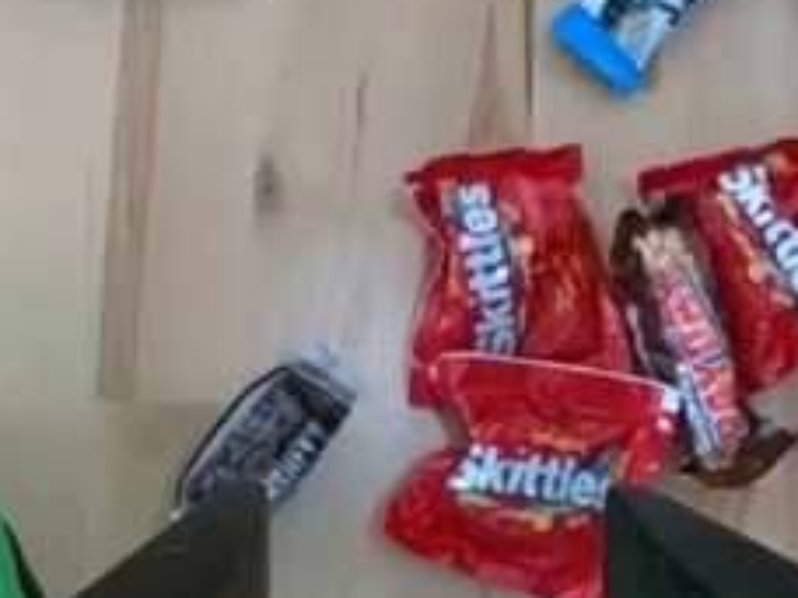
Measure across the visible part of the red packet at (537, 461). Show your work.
Real span ≈ 6.7 cm
Edge pixels: (497, 581), (568, 369)
Span in the image = √((568 − 497)² + (581 − 369)²) = 224 px
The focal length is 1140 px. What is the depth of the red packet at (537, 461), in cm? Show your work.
Distance = focal length × real span / span in the image = 1140 × 6.7 / 224 = 34.1 cm
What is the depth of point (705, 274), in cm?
34.3
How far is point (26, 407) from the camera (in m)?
0.331
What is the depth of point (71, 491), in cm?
33.1
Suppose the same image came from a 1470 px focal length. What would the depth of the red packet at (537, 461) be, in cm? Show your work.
Distance = focal length × real span / span in the image = 1470 × 6.7 / 224 = 44.0 cm
